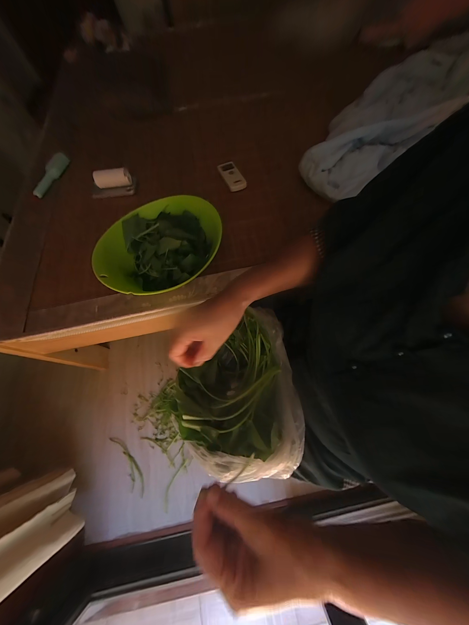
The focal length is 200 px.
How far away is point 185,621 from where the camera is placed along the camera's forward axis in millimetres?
647

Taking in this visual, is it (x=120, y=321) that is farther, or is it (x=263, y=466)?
(x=120, y=321)

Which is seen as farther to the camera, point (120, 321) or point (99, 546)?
point (99, 546)

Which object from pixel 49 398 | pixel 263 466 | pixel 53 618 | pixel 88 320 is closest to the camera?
pixel 263 466

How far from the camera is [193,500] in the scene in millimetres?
724

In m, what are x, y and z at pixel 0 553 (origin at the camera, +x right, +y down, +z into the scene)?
(-0.530, 0.546, 0.453)

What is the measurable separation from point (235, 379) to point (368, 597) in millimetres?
310

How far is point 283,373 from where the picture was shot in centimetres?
37.9

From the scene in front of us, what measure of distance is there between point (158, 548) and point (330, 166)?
1411mm

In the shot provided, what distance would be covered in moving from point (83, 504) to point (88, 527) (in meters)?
0.070

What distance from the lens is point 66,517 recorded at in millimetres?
626

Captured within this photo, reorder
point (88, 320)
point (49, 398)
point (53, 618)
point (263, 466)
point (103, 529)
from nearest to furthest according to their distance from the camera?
point (263, 466), point (88, 320), point (53, 618), point (103, 529), point (49, 398)

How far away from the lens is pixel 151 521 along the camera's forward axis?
69.2 centimetres

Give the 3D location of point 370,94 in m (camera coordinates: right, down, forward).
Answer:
(0.435, -0.701, 0.641)

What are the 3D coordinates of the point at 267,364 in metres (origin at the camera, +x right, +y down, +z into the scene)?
(0.066, 0.103, 0.399)

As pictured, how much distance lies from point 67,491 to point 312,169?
128.0 cm

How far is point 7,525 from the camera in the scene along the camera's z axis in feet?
1.702

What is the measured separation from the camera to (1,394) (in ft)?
2.810

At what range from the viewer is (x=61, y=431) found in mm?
929

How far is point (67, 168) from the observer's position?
2.546ft

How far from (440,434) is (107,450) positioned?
1.041 m

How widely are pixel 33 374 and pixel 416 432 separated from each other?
4.366ft

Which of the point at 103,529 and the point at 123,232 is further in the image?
the point at 103,529
